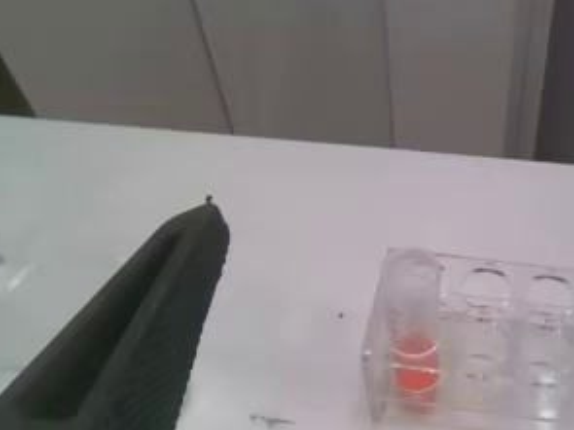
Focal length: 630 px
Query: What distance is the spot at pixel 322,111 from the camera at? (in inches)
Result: 57 inches
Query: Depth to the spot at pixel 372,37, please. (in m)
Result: 1.21 meters
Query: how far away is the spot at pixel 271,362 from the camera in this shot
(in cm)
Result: 42 centimeters
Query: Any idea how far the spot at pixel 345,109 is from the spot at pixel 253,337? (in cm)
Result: 102 centimeters
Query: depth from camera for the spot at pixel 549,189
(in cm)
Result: 47 centimeters
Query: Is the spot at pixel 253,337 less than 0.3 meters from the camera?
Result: no
